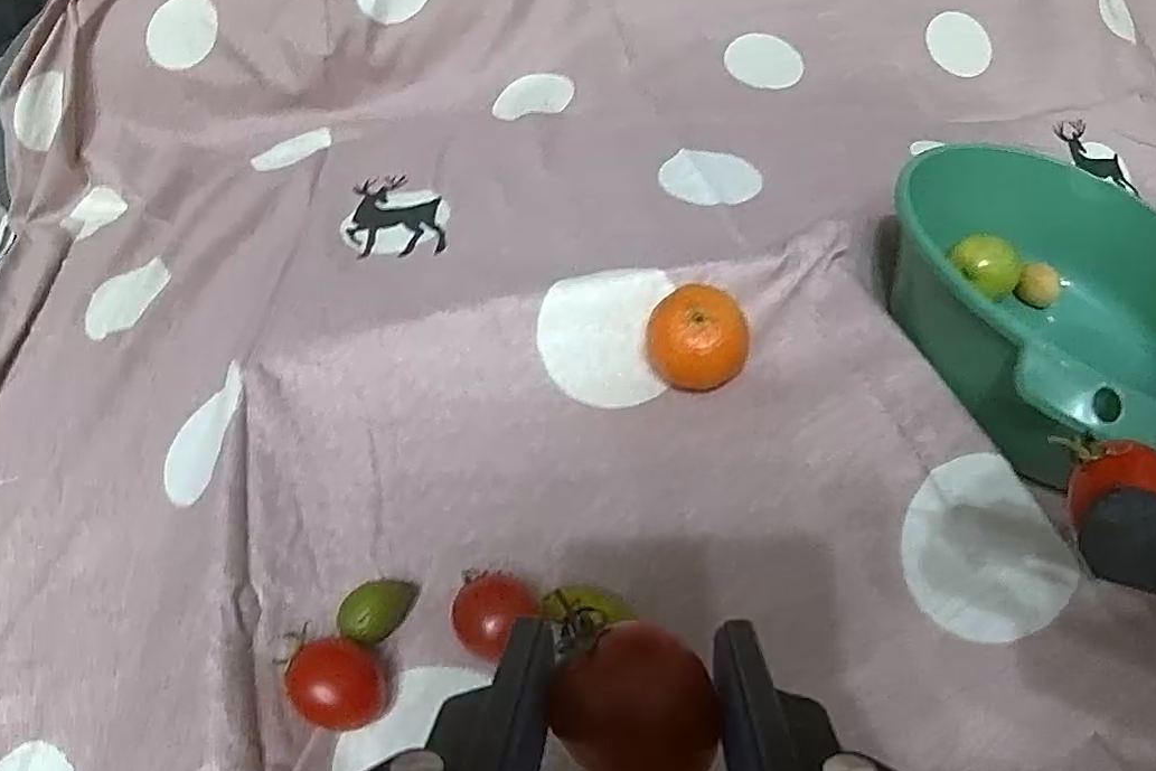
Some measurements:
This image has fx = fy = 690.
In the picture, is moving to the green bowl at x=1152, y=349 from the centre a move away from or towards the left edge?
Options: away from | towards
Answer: away from
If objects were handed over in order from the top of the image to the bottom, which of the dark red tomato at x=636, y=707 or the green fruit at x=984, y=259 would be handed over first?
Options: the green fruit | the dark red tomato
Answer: the green fruit
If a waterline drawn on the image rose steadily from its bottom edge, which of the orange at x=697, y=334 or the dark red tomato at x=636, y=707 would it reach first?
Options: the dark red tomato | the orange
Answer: the dark red tomato
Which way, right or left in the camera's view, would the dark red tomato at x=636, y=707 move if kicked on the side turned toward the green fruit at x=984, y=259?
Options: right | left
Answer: left
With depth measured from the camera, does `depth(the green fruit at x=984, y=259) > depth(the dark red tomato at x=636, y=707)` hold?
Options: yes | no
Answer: yes
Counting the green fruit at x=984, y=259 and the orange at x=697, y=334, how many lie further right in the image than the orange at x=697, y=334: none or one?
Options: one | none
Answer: one
